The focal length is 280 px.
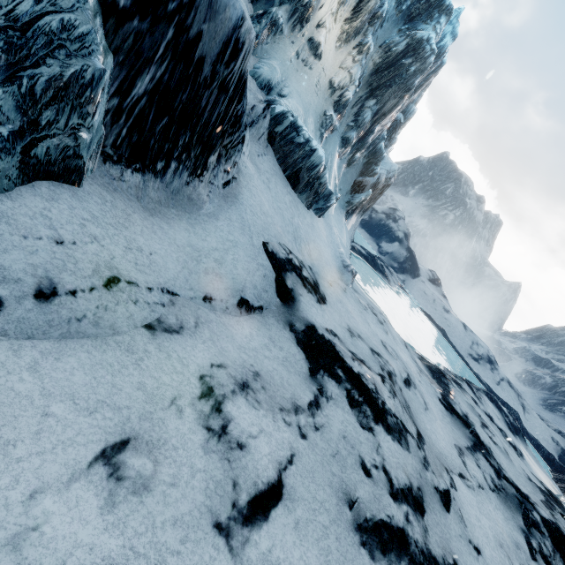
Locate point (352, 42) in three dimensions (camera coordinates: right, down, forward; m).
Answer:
(2.89, -9.86, 11.62)

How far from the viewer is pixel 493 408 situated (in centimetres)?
2064

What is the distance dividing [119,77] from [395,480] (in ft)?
22.8

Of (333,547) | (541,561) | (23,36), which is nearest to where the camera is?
(23,36)

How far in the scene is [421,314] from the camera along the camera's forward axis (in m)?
32.8

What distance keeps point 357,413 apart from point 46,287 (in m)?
4.93

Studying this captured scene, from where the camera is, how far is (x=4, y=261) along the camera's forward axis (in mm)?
2430

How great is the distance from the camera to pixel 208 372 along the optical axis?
11.6ft

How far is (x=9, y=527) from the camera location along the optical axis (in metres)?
1.74

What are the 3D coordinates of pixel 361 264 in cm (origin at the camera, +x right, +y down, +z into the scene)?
(656, -150, 2347)

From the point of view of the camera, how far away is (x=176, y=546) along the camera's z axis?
2240mm

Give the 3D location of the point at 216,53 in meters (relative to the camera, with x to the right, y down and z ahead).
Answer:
(-0.90, -3.15, 3.89)

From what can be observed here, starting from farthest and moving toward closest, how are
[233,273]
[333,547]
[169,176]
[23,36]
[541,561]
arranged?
[541,561] > [233,273] > [169,176] > [333,547] > [23,36]

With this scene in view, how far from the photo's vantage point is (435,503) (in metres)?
5.38

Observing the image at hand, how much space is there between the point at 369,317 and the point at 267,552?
9107mm

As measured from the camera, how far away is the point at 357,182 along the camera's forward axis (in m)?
15.7

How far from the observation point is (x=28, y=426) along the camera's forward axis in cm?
210

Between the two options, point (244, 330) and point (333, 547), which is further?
point (244, 330)

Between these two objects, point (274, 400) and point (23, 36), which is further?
point (274, 400)

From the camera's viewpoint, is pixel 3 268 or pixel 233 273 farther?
pixel 233 273

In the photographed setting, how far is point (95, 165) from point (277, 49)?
910cm

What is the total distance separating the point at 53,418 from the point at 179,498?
1.24 metres

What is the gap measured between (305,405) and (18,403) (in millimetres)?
3416
